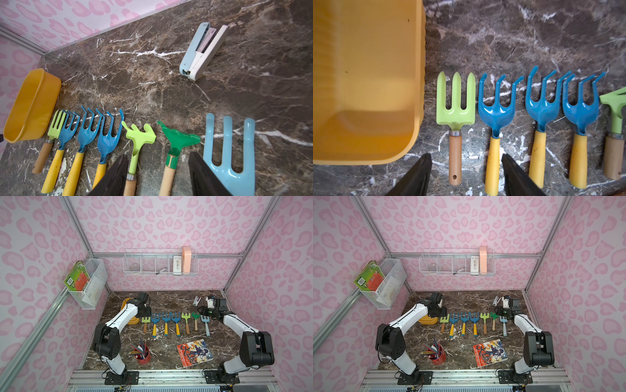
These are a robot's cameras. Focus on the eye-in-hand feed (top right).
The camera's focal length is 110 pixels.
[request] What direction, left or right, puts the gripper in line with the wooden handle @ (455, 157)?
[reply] left
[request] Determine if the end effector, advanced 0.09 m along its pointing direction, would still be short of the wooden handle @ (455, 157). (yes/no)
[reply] No.
